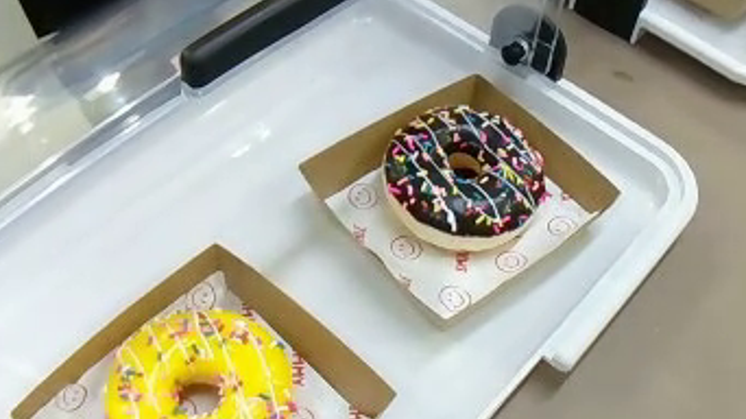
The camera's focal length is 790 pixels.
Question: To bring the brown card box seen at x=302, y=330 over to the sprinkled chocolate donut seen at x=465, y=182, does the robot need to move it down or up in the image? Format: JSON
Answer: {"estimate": "up"}

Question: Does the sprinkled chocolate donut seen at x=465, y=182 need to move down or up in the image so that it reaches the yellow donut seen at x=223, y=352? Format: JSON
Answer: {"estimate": "down"}

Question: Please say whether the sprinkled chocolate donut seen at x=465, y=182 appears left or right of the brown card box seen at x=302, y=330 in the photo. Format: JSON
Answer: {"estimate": "right"}

